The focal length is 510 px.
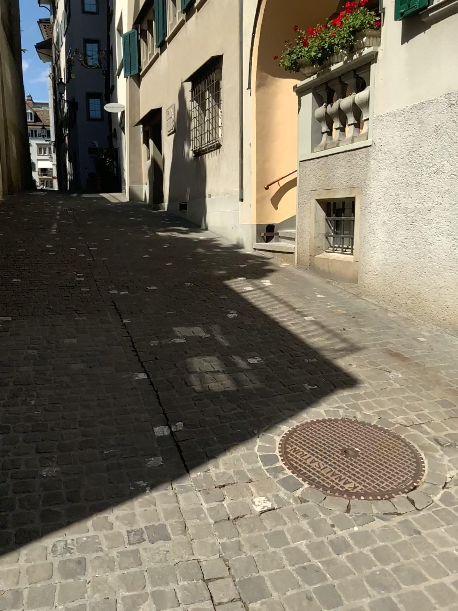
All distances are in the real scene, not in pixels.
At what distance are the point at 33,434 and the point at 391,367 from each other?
96.1 inches

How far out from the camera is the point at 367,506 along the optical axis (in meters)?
2.25

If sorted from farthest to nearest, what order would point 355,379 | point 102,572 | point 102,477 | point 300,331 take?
1. point 300,331
2. point 355,379
3. point 102,477
4. point 102,572

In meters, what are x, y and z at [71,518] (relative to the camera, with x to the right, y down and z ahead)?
(-0.65, 0.88, 2.09)

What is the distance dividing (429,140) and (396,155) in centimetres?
50

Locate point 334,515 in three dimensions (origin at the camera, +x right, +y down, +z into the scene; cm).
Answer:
(45, 91, 218)

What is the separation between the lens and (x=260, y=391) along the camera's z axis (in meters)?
3.33

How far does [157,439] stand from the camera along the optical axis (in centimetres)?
276

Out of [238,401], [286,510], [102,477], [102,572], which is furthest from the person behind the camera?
[238,401]

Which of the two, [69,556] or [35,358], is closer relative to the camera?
[69,556]

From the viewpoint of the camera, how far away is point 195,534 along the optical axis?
6.72 feet

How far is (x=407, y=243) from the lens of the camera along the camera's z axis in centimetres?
474

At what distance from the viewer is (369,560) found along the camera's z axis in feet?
6.35

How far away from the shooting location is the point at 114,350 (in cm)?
397

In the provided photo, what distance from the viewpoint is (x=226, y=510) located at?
220cm

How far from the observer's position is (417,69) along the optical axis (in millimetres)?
4586

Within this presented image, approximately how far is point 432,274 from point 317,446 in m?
2.44

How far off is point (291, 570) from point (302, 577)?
51 mm

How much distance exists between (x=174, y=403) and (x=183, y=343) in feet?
3.39

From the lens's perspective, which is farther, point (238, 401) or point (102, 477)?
point (238, 401)

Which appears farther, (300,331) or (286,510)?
(300,331)

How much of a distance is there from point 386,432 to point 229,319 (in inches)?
86.2

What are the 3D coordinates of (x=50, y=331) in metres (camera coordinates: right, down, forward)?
(-1.52, 0.24, 4.29)
